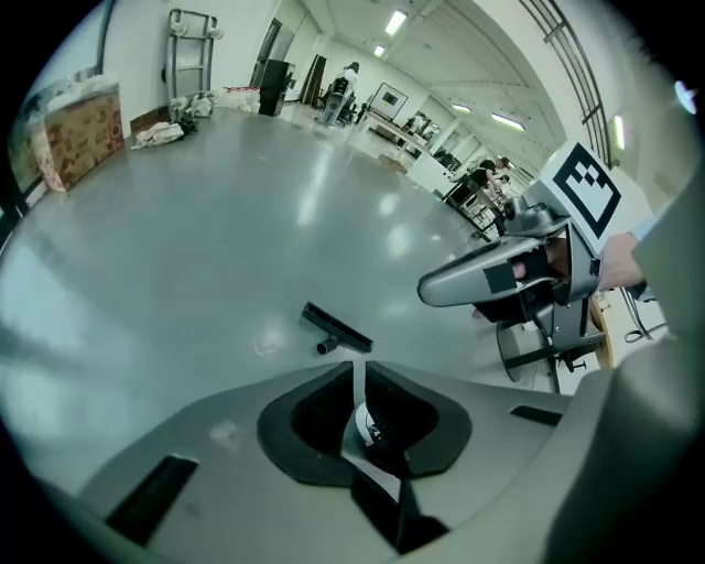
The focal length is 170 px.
1. Kindly provide the distance between the nozzle near x=337, y=327 and the spot at x=447, y=203. (Unit: centimeters) Digits only.
308.1
2. Which one is more in the foreground, the spot at x=407, y=203 or the spot at x=212, y=190?
spot at x=212, y=190
3. I'm trying to tell which is farther from the camera, the spot at x=447, y=203 or the nozzle near x=337, y=327.
spot at x=447, y=203
